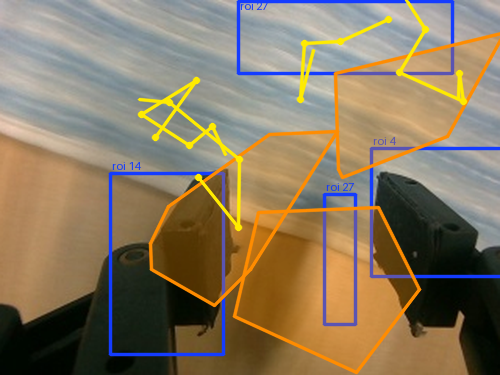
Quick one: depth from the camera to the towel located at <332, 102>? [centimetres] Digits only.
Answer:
13.6
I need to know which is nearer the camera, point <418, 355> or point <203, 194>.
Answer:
point <203, 194>
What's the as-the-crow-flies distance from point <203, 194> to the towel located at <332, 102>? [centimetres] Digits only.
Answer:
7.5
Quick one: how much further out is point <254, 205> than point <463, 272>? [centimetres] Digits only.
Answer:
7.0
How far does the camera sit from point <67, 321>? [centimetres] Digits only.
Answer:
6.8
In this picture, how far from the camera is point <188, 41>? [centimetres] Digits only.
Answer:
13.6
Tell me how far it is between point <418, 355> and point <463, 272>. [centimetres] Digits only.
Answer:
9.4
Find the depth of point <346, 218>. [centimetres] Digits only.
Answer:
14.0
